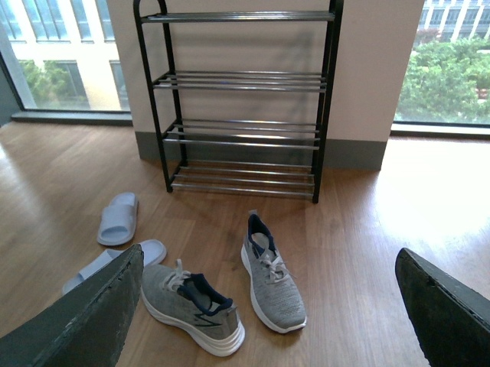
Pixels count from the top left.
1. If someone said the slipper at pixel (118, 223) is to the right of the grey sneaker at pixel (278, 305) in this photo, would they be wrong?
yes
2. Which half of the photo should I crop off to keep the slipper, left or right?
right
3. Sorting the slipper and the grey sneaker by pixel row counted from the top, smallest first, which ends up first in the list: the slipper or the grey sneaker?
the slipper
